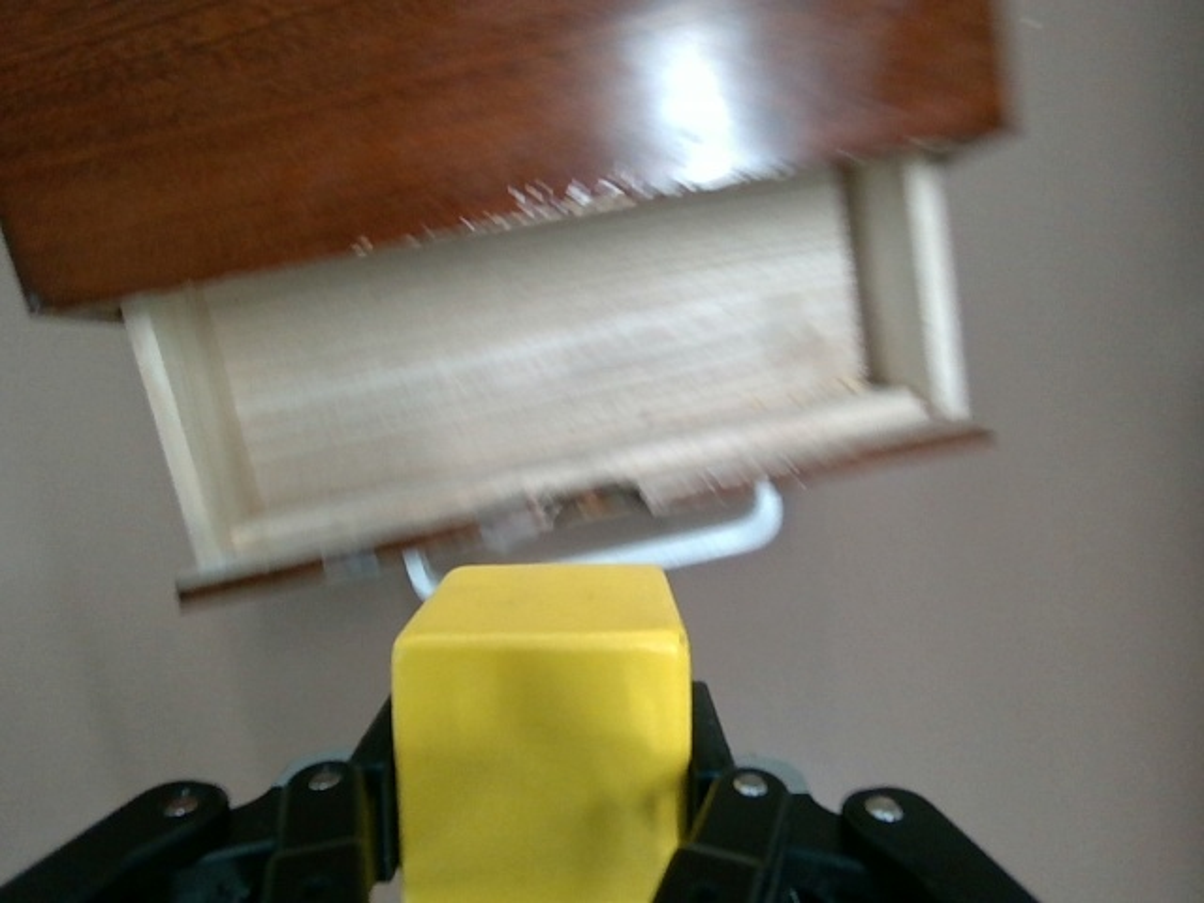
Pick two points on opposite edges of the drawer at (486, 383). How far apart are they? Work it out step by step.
True span ≈ 32.5 cm
Edges: (164, 449), (955, 289)
Span in the image = √((955 - 164)² + (449 - 289)²) = 807 px
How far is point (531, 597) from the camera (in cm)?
14.9
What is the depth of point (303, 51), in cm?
23.7
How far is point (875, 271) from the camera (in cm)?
33.0
